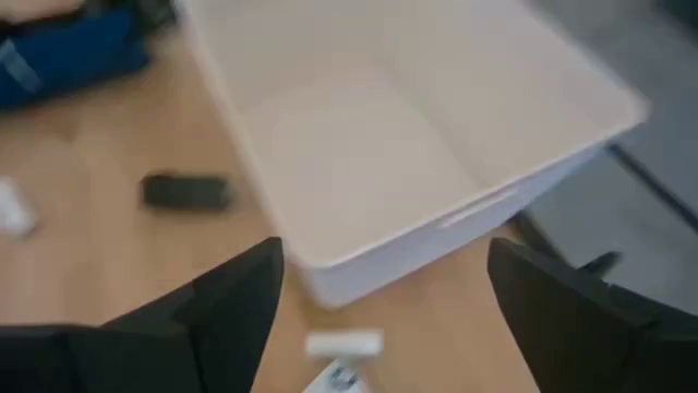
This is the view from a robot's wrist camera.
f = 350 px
[INFO] fingertip aim correction toward the white roll near 340,343: 1 inch to the left, then 8 inches down
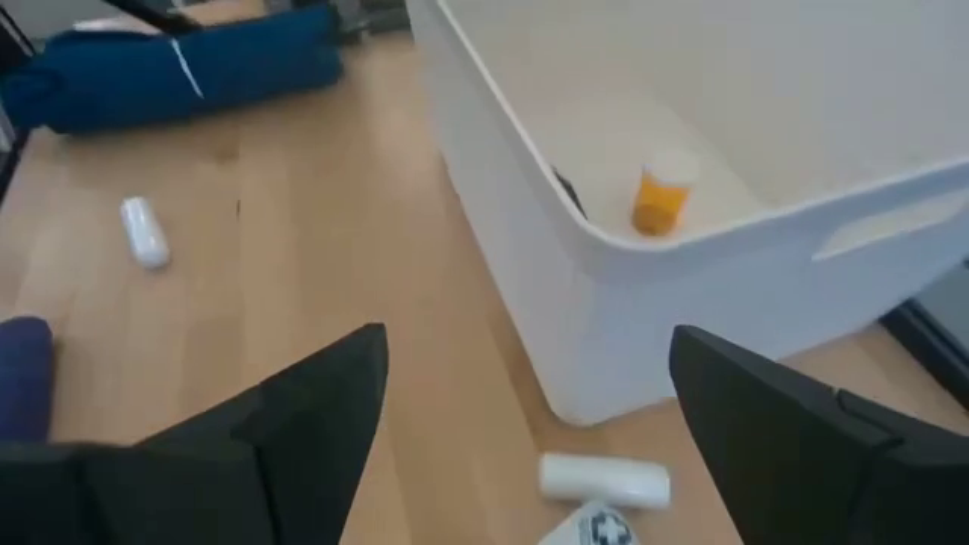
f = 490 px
[INFO] fingertip aim correction toward the white tub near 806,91: 9 inches to the right, then 2 inches up
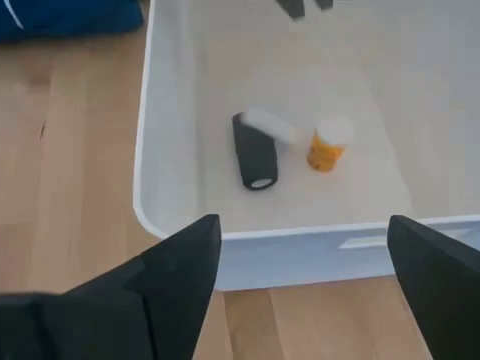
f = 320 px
[INFO] fingertip aim correction toward the white tub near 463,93: 8 inches to the right, then 1 inch up
